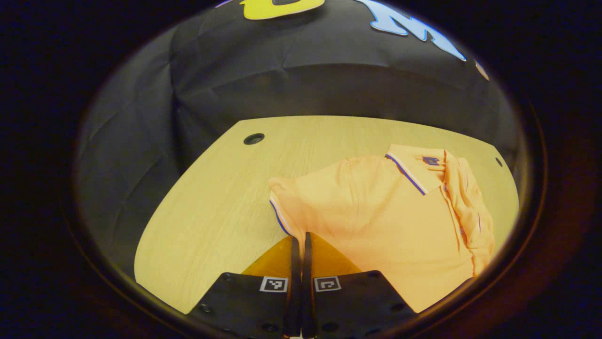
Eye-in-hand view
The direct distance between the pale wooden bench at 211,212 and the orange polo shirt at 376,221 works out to 255 millimeters.
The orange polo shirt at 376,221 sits 172 millimeters from the camera.
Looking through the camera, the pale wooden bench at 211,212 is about 214 millimeters away.
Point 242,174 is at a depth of 280 millimeters.
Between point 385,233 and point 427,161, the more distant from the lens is point 427,161.
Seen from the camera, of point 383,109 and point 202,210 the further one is point 383,109.
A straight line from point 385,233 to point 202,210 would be 290 millimeters long.
